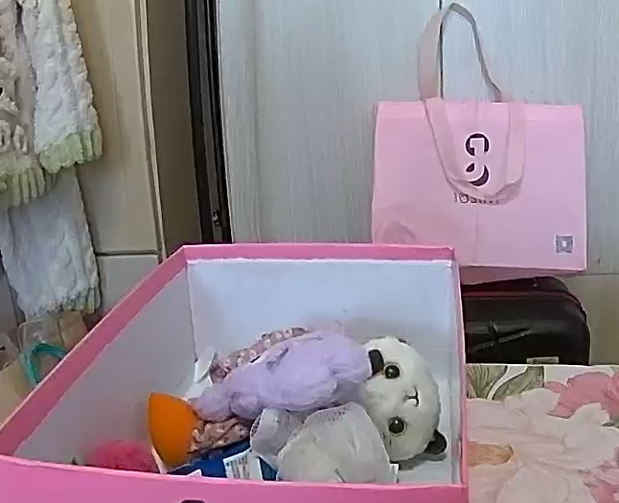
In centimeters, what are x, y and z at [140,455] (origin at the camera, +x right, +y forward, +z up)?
(-9.3, 36.6, -10.6)

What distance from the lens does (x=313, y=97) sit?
1.124 metres

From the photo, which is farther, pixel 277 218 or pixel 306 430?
pixel 277 218

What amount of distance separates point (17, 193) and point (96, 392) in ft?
2.623

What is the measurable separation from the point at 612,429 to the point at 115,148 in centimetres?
106.4

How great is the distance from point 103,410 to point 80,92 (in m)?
0.874

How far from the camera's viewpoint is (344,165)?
45.31 inches

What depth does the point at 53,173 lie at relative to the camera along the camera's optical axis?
44.64 inches

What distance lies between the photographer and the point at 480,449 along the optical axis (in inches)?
17.42

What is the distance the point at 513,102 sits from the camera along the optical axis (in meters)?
1.092

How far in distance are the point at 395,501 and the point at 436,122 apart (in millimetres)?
872

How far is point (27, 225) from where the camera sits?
4.041 feet

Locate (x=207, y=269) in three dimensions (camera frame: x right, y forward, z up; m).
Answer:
(-0.076, 0.531, -0.012)

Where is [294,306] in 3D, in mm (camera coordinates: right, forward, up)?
(-11, 528, -40)

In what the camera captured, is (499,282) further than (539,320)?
Yes

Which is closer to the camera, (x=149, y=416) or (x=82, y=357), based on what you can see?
(x=82, y=357)

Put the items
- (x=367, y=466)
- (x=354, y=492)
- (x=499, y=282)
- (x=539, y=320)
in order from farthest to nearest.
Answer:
(x=499, y=282) → (x=539, y=320) → (x=367, y=466) → (x=354, y=492)

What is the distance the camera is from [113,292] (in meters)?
1.382

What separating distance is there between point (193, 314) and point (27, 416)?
9.42 inches

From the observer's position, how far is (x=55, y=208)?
124.8 cm

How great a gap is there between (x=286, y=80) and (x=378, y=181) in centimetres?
23.3

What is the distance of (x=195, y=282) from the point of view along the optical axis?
53.7 centimetres

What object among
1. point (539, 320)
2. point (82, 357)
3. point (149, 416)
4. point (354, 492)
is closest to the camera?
point (354, 492)
